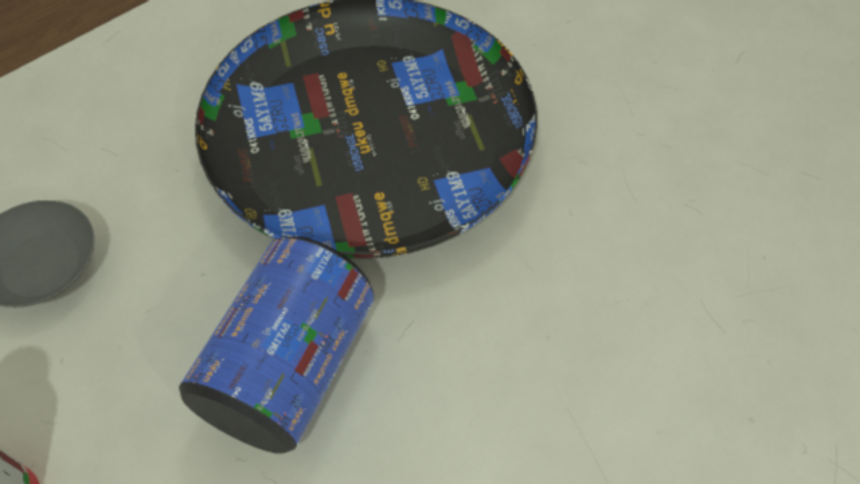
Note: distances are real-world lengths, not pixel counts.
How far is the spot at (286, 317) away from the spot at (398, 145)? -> approximately 19.9 cm
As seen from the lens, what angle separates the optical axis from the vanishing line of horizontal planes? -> approximately 57°
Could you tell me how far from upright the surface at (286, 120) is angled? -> approximately 90°
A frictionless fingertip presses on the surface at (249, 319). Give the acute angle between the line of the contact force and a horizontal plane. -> approximately 74°
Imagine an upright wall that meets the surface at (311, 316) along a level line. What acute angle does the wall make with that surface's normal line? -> approximately 32°
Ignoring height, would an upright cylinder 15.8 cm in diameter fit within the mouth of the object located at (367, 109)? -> yep
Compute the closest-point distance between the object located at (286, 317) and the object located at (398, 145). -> approximately 1.0 cm
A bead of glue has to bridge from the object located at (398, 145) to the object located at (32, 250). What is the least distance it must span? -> approximately 8.2 cm
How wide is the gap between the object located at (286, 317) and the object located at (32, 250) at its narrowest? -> approximately 11.3 cm
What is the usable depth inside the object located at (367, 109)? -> approximately 2.8 cm
